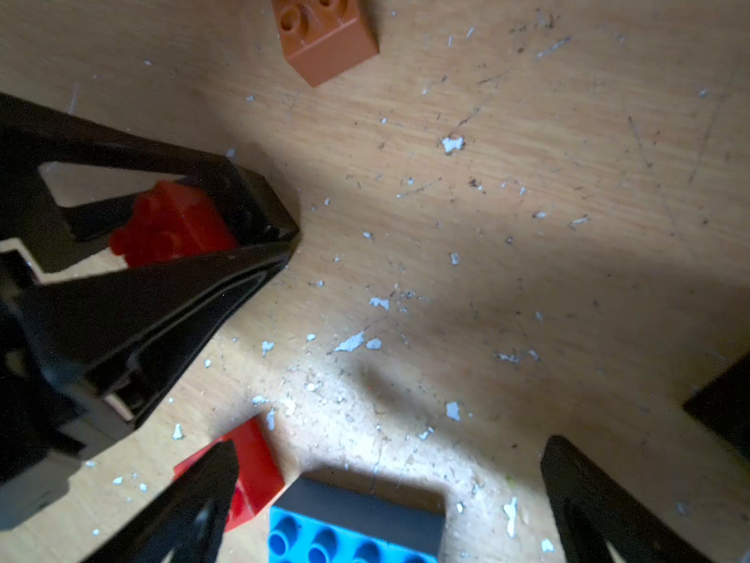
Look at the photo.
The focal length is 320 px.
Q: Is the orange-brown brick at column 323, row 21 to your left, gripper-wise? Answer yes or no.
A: yes
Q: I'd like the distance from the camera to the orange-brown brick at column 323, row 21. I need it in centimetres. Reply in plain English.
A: Estimated at 11 centimeters.
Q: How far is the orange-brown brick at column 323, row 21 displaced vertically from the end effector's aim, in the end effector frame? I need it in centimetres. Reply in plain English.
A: 11 centimeters up in the wrist view.
